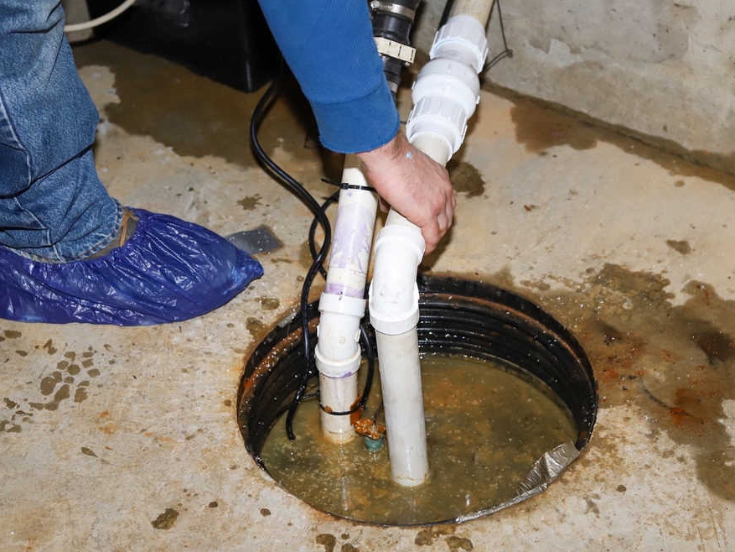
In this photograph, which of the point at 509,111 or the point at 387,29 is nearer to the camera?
the point at 387,29

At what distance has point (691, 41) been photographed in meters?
1.88

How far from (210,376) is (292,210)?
48cm

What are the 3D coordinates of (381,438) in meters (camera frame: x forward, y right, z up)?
(1.70, 0.03, -0.30)

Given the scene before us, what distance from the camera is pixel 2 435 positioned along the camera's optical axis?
151 cm

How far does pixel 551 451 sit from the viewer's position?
1.61 metres

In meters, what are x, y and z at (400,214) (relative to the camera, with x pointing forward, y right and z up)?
(1.44, 0.05, 0.10)

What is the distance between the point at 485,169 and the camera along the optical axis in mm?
2024

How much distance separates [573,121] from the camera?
7.10ft

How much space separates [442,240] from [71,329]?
29.4 inches

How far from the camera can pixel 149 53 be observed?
2.50 meters

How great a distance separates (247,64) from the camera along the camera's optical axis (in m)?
2.30

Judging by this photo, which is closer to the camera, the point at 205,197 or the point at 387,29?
the point at 387,29

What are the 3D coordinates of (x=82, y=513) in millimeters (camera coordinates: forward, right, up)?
(1386, -432, -360)

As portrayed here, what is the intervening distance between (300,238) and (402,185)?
60 cm

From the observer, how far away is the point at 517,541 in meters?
1.32

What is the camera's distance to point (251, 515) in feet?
4.52

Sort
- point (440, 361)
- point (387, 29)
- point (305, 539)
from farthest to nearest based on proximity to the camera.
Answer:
point (440, 361)
point (387, 29)
point (305, 539)

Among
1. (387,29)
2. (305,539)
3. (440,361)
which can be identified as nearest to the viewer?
(305,539)

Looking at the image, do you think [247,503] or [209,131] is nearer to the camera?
[247,503]

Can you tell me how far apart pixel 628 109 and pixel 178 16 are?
118 centimetres

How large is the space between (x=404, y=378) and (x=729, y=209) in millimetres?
852

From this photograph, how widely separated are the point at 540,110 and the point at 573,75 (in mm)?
123
